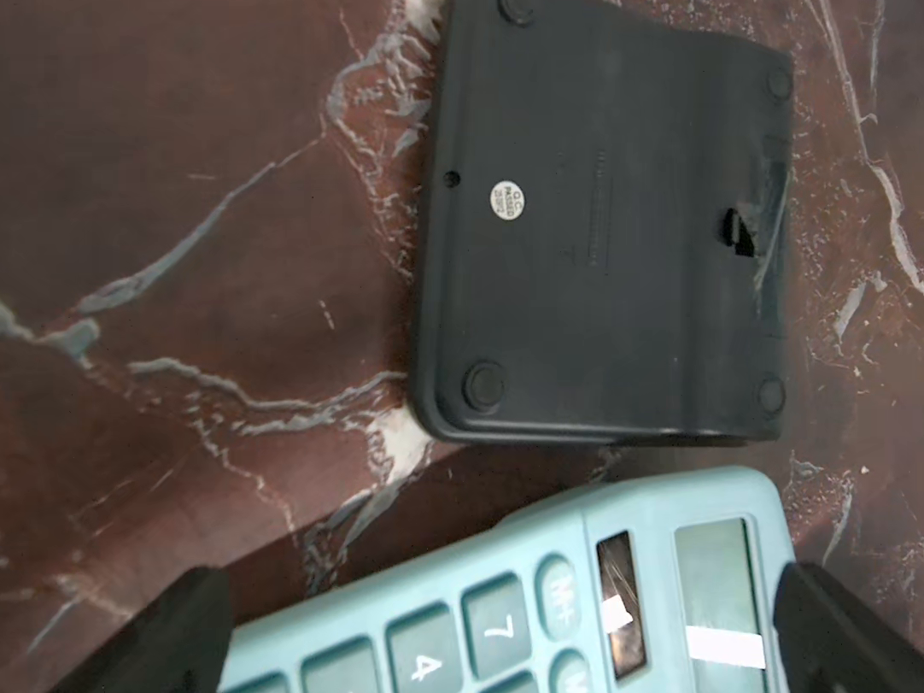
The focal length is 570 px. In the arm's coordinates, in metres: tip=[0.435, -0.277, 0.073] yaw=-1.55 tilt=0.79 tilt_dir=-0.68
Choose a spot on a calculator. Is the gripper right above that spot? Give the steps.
Calculator: pixel (567, 648)
Going straight down, the gripper lands at: (382, 506)
Error right in the picture ≈ 0.039 m
Error up in the picture ≈ -0.032 m
Picture right, in the arm's axes = (cos(yaw), sin(yaw)) = (cos(-1.55), sin(-1.55)) = (0.021, -1.000)
Picture up, in the arm's axes = (-sin(yaw), cos(yaw)) = (1.000, 0.021)
Move = error right · picture right + error up · picture up = 0.039 · (0.021, -1.000) + (-0.032) · (1.000, 0.021) = (-0.031, -0.040) m
New position = tip + move = (0.435, -0.277) + (-0.031, -0.040) = (0.404, -0.317) m
Distance to move = √((-0.031)² + (-0.040)²) = 0.051 m
Lined up (within 0.02 m)? 0.051 ≥ 0.02, so no
